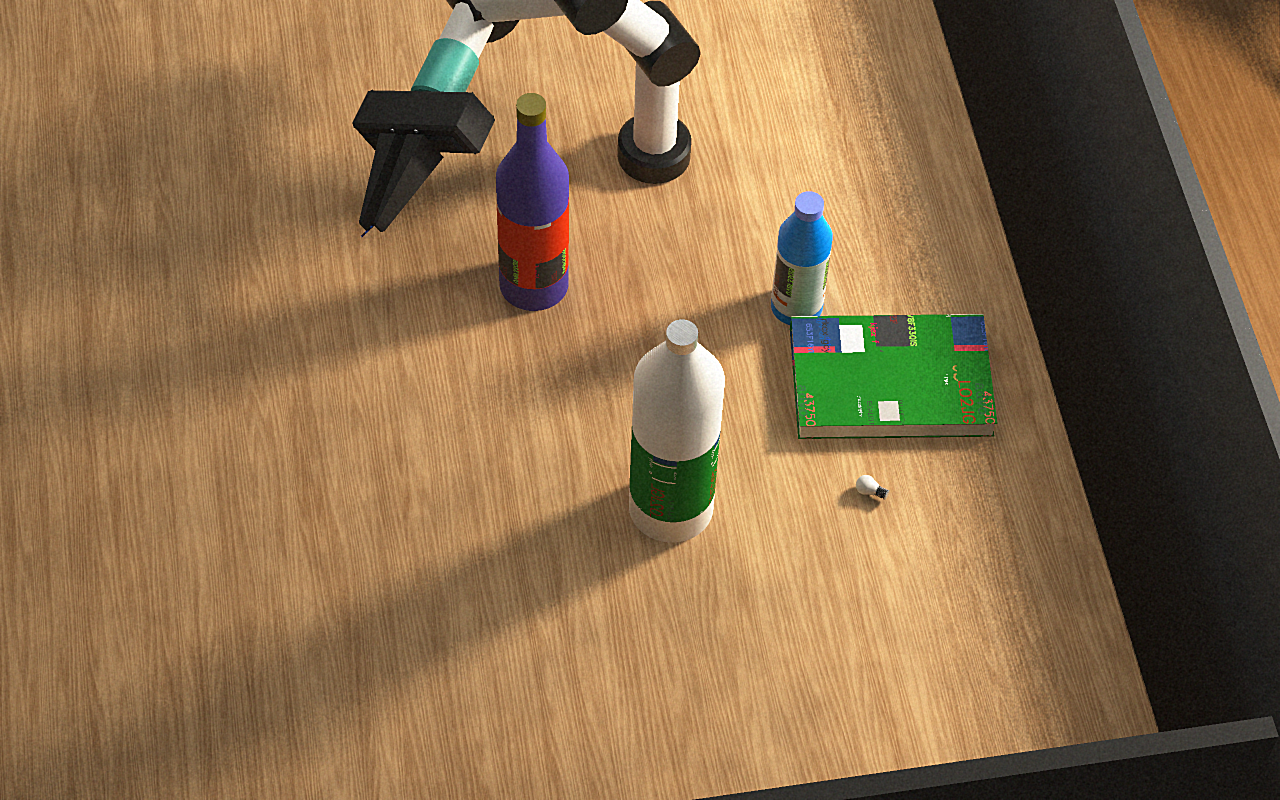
Of the point at (x=221, y=30) and the point at (x=684, y=478), the camera is farther from the point at (x=221, y=30).
The z-distance from the camera to the bulb at (x=870, y=487) is 2.72 m.
Along the camera's viewing axis, the bottle at (x=802, y=260) is 2.76 m out.
